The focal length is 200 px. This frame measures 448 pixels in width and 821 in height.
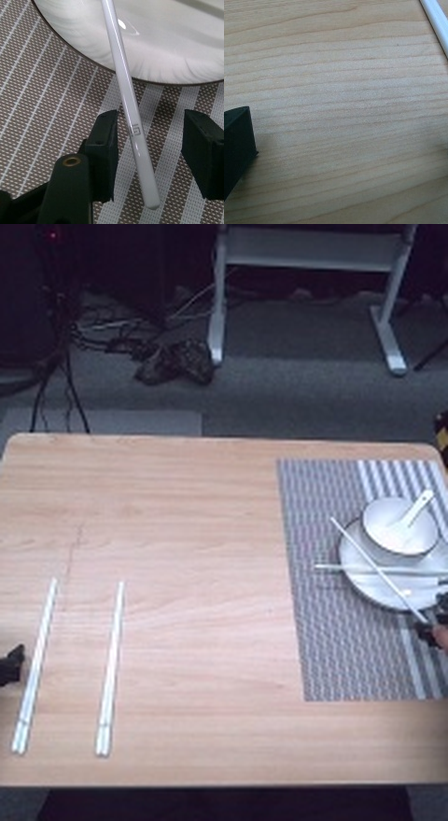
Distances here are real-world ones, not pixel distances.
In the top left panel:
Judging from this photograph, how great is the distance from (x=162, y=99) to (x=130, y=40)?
4.4 cm

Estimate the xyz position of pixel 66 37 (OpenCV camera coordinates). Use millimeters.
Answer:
(-24, -40, 112)

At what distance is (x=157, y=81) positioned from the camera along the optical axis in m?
0.10

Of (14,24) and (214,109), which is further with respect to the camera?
(14,24)

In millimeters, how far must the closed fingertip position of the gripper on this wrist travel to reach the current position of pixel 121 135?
20

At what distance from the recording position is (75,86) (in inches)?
5.31

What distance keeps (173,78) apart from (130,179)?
0.06m

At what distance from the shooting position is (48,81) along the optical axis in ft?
0.45

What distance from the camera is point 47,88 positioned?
0.14 meters

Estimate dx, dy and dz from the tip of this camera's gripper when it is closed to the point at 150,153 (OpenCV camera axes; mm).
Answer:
(3, 17, 13)

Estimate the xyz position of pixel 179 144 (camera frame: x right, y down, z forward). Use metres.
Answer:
(0.043, 0.020, 0.123)

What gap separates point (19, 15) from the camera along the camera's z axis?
0.15 m

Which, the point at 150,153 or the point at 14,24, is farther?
the point at 14,24

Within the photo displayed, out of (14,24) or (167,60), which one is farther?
(14,24)

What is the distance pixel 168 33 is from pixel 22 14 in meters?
0.10

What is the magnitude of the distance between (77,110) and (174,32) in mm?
82

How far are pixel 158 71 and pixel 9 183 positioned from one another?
0.11m

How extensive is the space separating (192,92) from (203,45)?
32 millimetres

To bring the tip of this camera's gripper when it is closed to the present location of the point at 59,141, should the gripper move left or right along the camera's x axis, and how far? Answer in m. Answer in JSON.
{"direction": "left", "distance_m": 0.053}

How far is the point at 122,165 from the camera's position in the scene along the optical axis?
123 mm

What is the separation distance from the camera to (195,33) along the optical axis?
130mm

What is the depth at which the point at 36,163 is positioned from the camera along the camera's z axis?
0.413ft

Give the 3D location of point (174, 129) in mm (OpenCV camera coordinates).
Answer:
(40, 11, 125)

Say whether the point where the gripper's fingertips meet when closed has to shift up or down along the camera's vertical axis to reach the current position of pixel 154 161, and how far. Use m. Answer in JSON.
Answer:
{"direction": "down", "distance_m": 0.022}

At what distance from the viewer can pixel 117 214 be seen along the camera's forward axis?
0.12 m
